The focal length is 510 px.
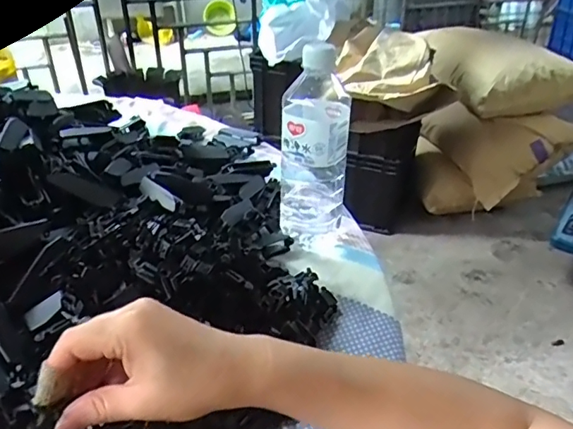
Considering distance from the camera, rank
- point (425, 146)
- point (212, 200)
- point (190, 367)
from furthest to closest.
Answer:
point (425, 146) > point (212, 200) > point (190, 367)

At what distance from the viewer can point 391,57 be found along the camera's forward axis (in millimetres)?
1792

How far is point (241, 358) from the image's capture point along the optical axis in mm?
295

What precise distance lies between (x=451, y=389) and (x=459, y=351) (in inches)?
50.60

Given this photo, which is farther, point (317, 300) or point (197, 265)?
point (317, 300)

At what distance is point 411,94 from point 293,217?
1170 mm

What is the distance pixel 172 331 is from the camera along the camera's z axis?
0.958 ft

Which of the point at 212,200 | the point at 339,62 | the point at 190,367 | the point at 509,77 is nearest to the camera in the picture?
the point at 190,367

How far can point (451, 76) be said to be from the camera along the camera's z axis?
7.561 feet

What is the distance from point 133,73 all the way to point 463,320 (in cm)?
204.2

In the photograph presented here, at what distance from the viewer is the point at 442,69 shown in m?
2.29

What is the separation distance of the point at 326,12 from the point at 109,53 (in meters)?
1.35

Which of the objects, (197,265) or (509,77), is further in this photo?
(509,77)

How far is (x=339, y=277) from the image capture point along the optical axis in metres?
0.52

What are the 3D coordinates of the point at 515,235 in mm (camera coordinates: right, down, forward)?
(942, 86, 2111)

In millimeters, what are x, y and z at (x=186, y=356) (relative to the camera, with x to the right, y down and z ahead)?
(-56, 79, 286)

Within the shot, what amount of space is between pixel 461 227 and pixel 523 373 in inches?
34.01

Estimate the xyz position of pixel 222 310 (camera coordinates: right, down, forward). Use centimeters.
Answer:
(-5.1, 7.7, 41.0)

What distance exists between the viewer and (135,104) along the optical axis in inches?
37.04

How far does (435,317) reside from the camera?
1671 mm

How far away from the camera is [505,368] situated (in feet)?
4.83

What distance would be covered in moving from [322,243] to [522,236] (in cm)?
180.3
